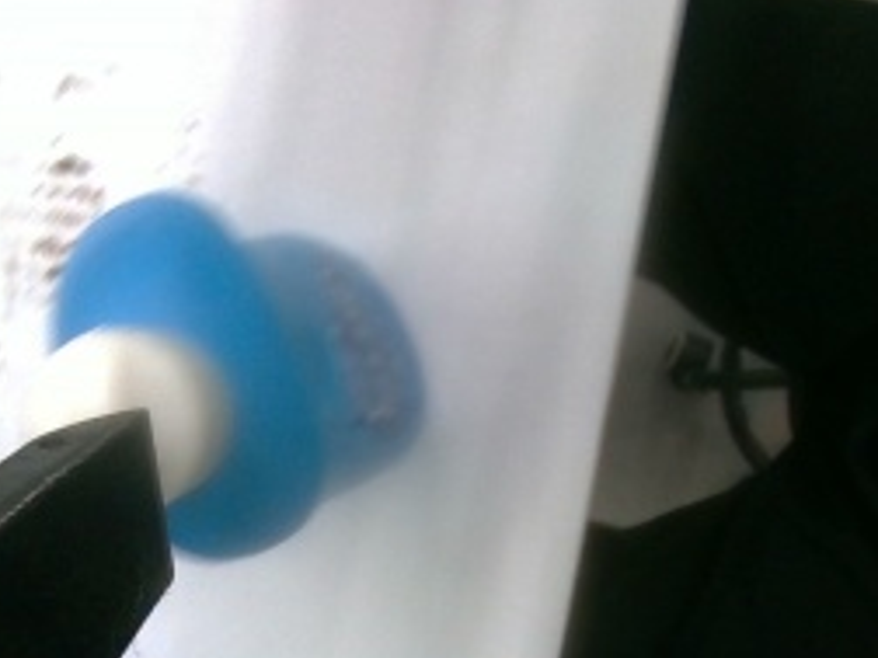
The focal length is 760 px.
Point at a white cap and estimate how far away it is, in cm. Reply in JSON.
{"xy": [123, 367], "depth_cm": 10.9}
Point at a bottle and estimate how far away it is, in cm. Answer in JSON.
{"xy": [221, 332], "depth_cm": 14.8}
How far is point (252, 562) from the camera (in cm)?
32.9
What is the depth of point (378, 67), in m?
0.303
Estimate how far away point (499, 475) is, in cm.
31.6
